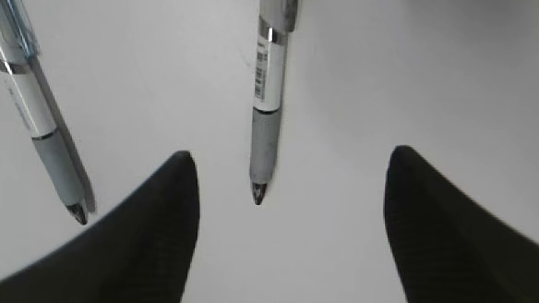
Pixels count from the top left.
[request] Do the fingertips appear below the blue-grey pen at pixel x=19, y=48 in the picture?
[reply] yes
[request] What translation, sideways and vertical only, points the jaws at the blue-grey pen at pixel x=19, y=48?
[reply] 111 mm left, then 11 mm up
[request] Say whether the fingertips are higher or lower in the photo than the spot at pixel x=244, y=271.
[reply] higher
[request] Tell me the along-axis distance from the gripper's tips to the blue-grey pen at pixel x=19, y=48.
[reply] 81 mm
